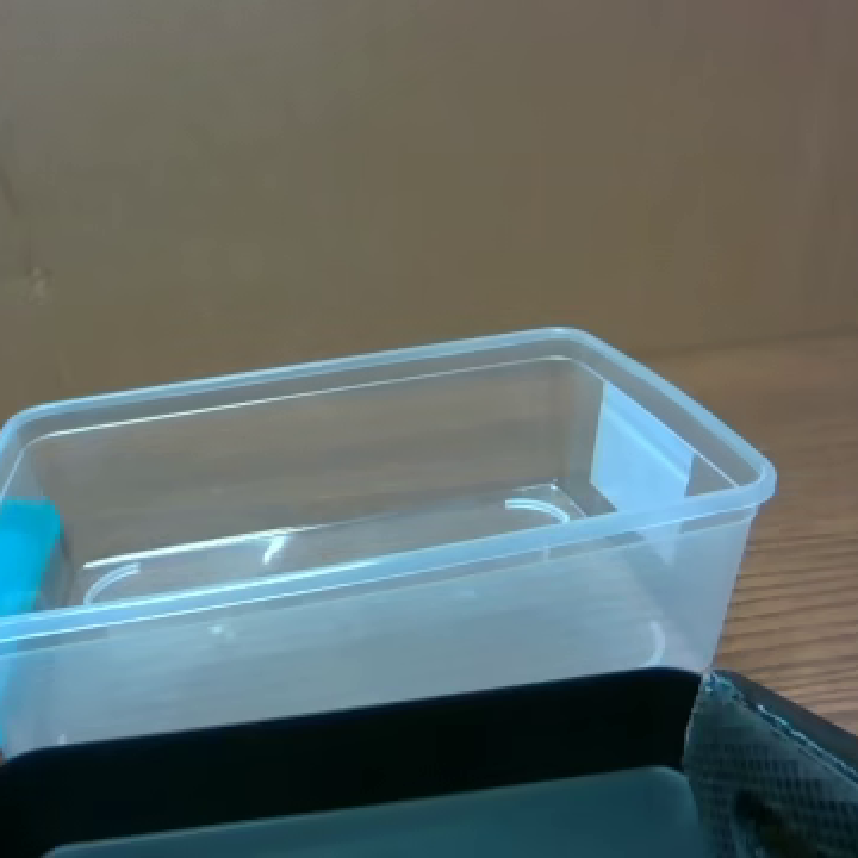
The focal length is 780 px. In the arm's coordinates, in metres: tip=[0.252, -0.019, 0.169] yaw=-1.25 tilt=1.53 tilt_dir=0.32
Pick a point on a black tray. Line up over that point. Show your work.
Black tray: at (346, 775)
Where the gripper would land: below the image
Offset right in the image ≈ -0.005 m
Offset up in the image ≈ 0.124 m
Image right, in the arm's axes = (cos(yaw), sin(yaw)) = (cos(-1.25), sin(-1.25)) = (0.315, -0.949)
Image up, in the arm's axes = (-sin(yaw), cos(yaw)) = (0.949, 0.315)
Move = offset right * image right + offset up * image up = -0.005 * (0.315, -0.949) + 0.124 * (0.949, 0.315) = (0.116, 0.044) m
New position = tip + move = (0.252, -0.019) + (0.116, 0.044) = (0.368, 0.025) m
Distance to move = sqrt(0.116^2 + 0.044^2) = 0.124 m
Lined up before the move (within 0.02 m)? 0.124 >= 0.02, so no
